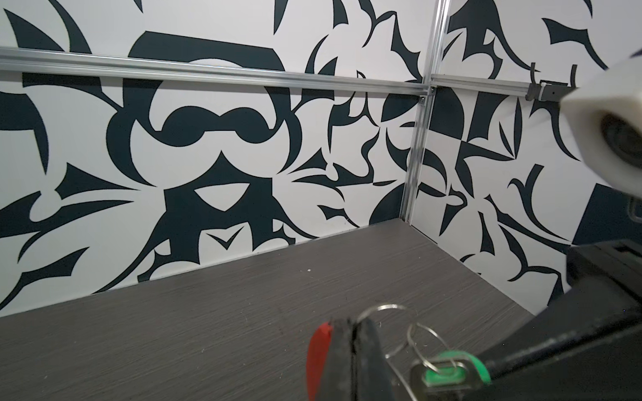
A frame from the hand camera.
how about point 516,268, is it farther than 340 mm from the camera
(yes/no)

yes

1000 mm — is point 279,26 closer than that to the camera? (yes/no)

yes

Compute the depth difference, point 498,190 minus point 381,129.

-135 mm

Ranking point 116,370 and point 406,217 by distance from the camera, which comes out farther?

point 406,217

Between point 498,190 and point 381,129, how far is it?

362 mm

